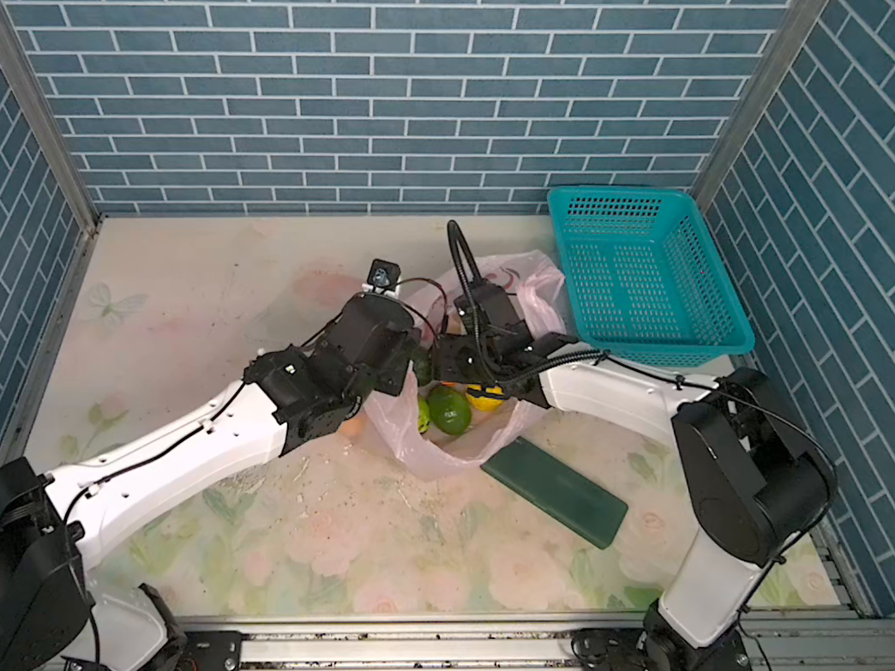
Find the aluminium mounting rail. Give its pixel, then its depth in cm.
(554, 645), 78.5 cm
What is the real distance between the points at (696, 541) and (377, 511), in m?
0.430
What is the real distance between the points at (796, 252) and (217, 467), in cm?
93.9
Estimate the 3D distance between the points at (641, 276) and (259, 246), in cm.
71.2
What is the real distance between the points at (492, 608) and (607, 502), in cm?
21.2
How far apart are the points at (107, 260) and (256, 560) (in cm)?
62.9
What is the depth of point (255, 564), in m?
0.830
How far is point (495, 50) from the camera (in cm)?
100.6
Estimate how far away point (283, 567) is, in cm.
82.8
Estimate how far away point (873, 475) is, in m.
0.829
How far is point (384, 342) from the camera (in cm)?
59.2
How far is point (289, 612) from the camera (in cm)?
80.0
